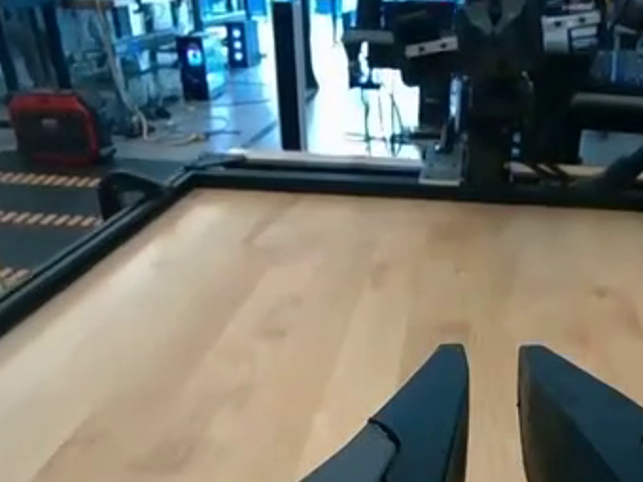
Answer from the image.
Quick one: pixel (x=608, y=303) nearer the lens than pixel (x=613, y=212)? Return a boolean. true
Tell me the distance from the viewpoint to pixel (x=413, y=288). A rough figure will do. It's about 20 in away.
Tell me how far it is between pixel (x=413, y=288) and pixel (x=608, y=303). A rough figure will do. Best guess: 7 in.
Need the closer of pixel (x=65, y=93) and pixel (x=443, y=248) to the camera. Pixel (x=443, y=248), it seems.
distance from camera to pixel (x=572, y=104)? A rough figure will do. Close to 39 in.
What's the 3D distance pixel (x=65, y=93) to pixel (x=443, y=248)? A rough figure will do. Just about 133 in.
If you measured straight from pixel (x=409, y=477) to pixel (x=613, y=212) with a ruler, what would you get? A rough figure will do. About 27 in apart.
